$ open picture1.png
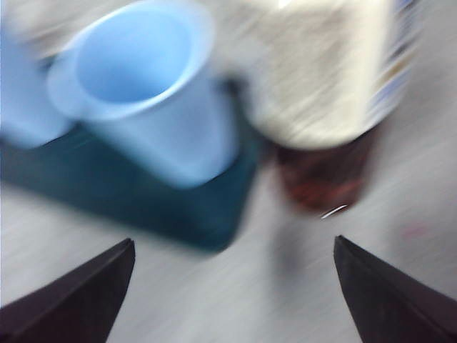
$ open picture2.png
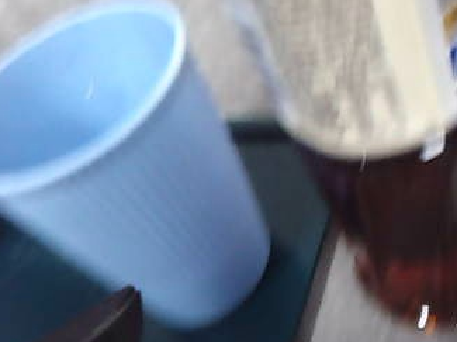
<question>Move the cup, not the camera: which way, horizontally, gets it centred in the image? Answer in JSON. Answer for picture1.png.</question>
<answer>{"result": "right"}</answer>
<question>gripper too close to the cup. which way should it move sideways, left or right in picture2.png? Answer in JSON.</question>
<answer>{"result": "right"}</answer>
